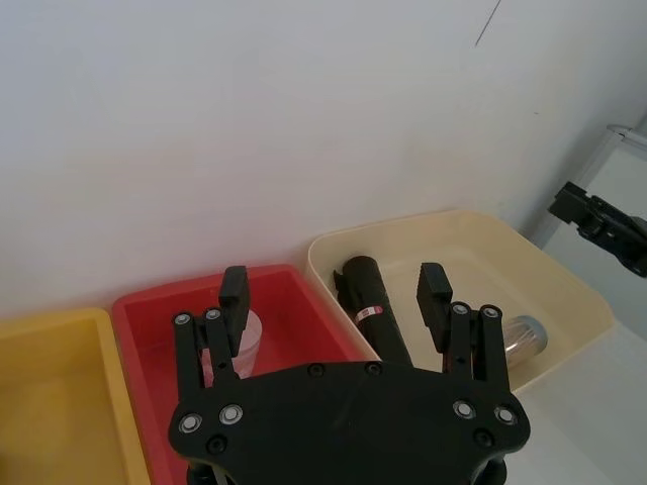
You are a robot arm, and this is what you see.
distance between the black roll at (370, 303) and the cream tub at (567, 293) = 338 mm
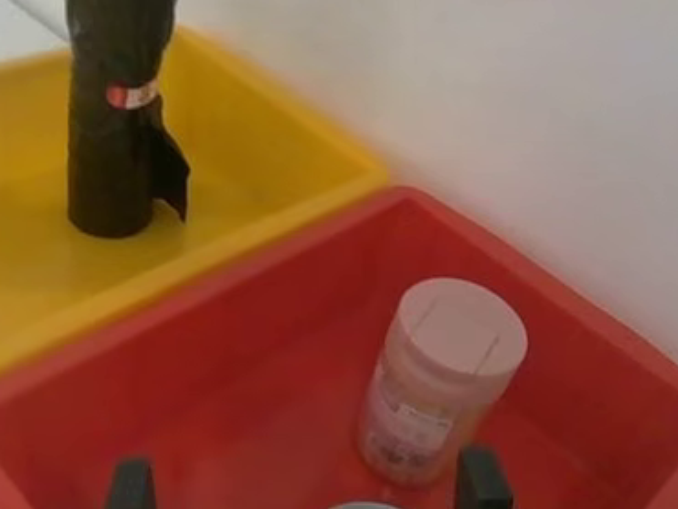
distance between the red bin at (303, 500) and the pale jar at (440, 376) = 83 mm
